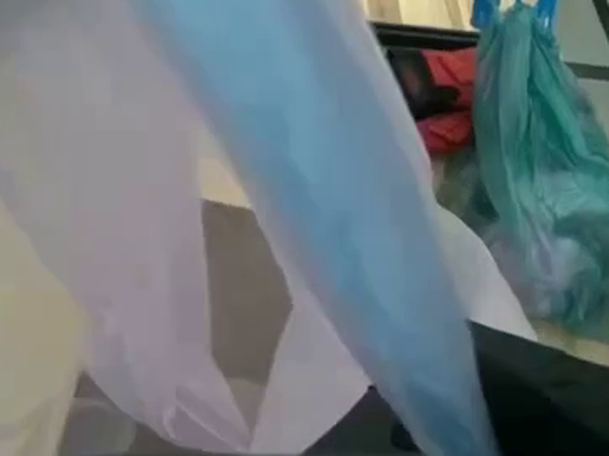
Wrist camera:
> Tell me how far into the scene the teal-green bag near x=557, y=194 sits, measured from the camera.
Around 46.5 centimeters.
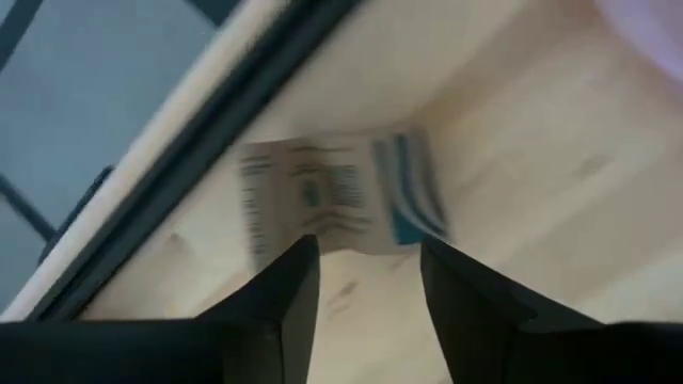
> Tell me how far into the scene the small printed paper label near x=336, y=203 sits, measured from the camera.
Around 16.4 centimeters.
